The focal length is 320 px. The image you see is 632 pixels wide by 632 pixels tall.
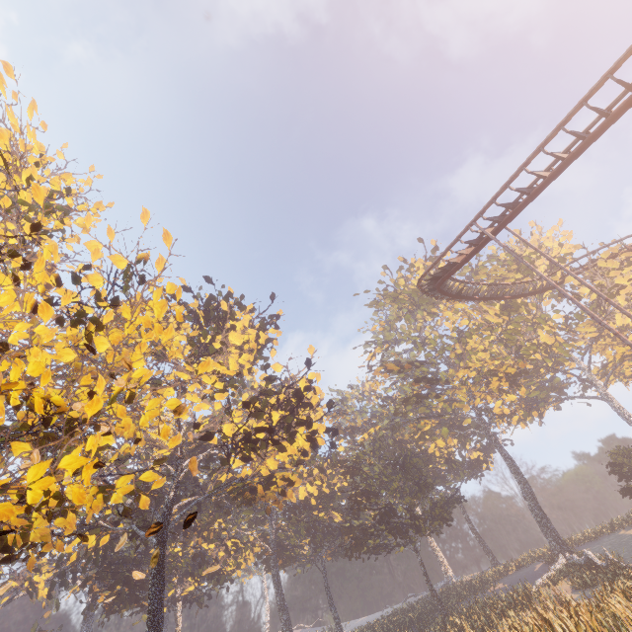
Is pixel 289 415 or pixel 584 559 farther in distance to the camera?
pixel 584 559

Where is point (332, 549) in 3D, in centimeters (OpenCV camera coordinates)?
(250, 3589, 4856)

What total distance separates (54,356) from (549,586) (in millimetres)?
41240

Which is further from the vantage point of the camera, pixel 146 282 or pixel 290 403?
pixel 290 403

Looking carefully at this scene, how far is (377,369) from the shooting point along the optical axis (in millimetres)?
38031

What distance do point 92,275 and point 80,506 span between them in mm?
7106

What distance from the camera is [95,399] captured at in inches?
291

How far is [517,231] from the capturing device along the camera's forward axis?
129 ft

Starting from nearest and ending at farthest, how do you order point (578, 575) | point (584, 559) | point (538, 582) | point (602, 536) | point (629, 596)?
1. point (629, 596)
2. point (578, 575)
3. point (584, 559)
4. point (538, 582)
5. point (602, 536)

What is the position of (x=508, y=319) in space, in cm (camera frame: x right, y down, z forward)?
(2171, 39, 3572)

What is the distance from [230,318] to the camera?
1104 inches

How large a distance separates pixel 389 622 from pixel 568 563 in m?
21.2

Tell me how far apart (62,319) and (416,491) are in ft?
122

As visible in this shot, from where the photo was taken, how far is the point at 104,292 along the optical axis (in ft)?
32.1

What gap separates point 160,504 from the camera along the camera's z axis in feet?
97.9

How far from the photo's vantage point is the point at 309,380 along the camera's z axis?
2516 centimetres

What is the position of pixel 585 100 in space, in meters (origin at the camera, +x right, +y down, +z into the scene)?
(10.09, -8.09, 11.84)

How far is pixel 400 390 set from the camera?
141 feet

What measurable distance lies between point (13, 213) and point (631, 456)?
47.0 m

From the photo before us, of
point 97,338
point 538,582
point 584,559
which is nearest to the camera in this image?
point 97,338

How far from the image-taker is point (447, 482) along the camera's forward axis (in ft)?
156

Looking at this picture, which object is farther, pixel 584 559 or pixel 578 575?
pixel 584 559

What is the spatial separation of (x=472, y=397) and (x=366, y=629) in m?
32.7
